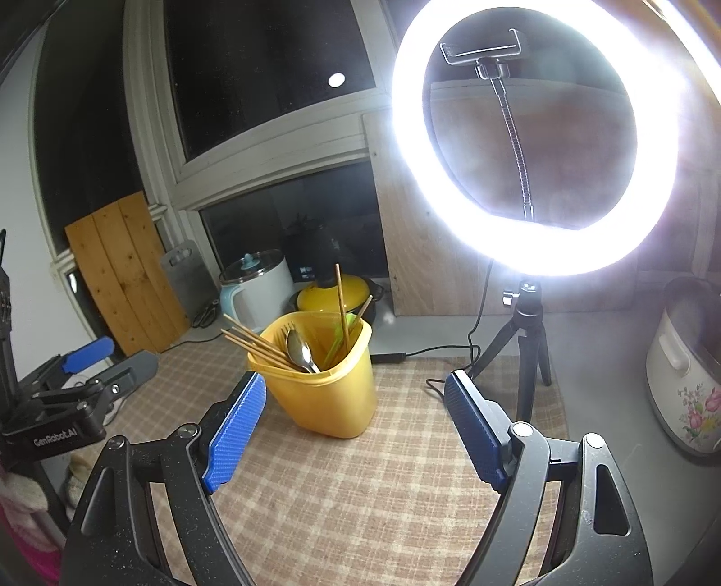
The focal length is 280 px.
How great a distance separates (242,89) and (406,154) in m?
0.527

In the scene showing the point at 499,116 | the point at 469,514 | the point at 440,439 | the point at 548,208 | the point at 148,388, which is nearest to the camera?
the point at 469,514

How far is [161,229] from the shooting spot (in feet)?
2.267

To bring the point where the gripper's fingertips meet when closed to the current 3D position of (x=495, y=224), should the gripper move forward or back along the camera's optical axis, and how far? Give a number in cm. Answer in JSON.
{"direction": "forward", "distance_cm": 8.4}

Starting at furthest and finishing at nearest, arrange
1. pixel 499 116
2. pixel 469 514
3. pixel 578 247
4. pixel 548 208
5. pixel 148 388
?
pixel 148 388 → pixel 548 208 → pixel 499 116 → pixel 469 514 → pixel 578 247

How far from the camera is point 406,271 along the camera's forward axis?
1.718 feet

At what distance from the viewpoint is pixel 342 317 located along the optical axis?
33.2 centimetres

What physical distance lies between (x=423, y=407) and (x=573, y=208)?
16.66 inches

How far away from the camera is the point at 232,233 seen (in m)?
0.762

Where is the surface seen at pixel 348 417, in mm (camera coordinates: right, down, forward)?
(-8, 139, 311)

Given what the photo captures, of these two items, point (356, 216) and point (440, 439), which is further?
point (356, 216)

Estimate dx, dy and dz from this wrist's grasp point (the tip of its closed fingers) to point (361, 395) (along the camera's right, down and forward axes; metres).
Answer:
(0.006, 0.076, 0.186)

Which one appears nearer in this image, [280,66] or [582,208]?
[582,208]

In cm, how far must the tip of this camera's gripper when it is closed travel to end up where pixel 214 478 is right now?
8.1

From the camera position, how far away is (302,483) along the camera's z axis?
0.950 ft

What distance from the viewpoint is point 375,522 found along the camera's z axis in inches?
9.08

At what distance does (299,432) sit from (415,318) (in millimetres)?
316

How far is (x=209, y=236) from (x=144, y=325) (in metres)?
0.351

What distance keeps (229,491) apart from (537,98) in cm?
76.8

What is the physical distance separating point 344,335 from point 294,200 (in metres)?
0.448

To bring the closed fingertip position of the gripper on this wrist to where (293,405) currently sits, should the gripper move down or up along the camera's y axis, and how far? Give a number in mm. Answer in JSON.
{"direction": "down", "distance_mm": 95}

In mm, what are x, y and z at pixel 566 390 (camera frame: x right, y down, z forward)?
(303, 130, 299)

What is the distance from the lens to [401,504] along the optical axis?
0.800ft

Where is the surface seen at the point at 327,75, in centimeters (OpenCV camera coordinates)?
(-5.7, -45.5, 42.7)

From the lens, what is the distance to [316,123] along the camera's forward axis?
18.50 inches

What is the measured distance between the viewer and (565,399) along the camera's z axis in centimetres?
28.9

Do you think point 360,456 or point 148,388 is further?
point 148,388
